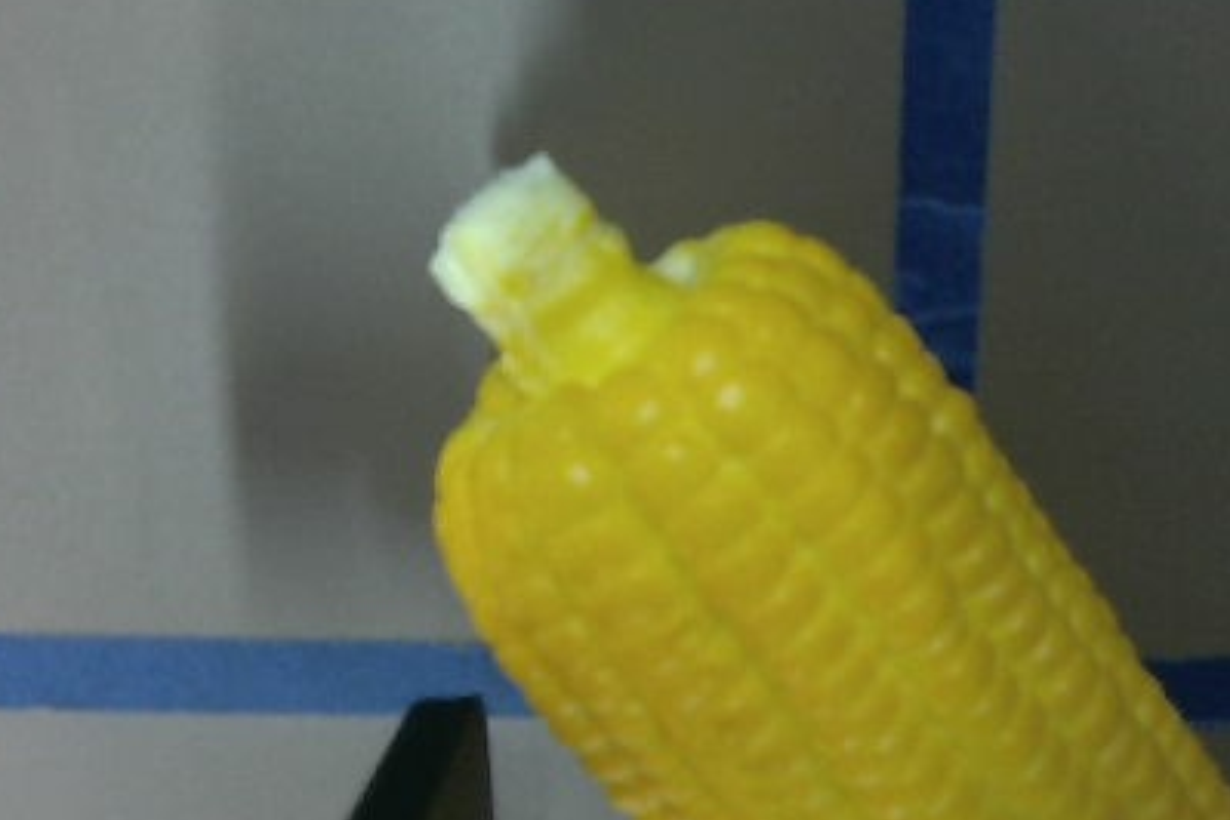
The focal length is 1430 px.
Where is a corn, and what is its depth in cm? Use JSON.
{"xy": [744, 544], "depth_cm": 11.9}
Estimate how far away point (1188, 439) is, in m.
0.169
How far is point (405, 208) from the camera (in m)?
0.161
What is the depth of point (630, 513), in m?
0.119
